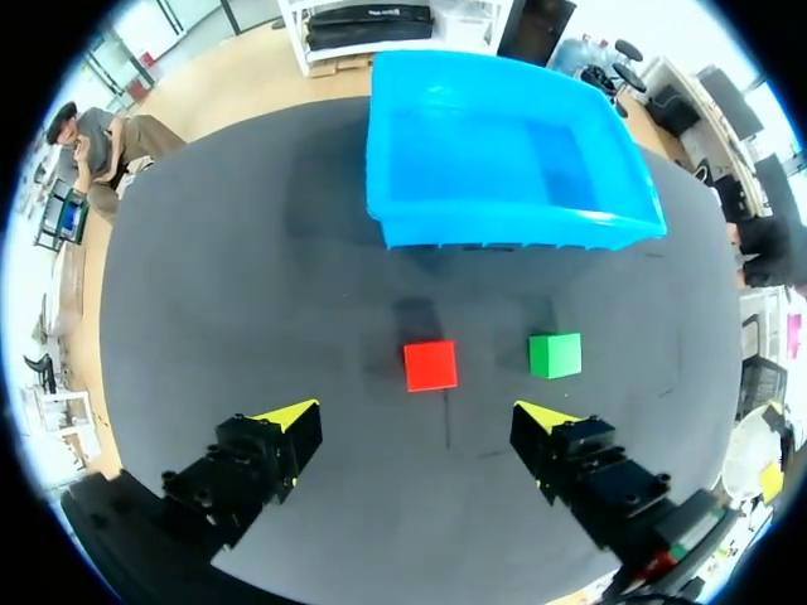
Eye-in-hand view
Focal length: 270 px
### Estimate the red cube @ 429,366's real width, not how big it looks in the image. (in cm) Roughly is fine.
3 centimetres

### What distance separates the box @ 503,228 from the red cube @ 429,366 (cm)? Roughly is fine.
10 centimetres

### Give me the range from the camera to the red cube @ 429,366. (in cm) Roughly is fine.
16 centimetres

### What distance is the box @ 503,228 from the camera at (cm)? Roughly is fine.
16 centimetres

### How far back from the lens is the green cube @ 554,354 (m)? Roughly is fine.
0.16 metres

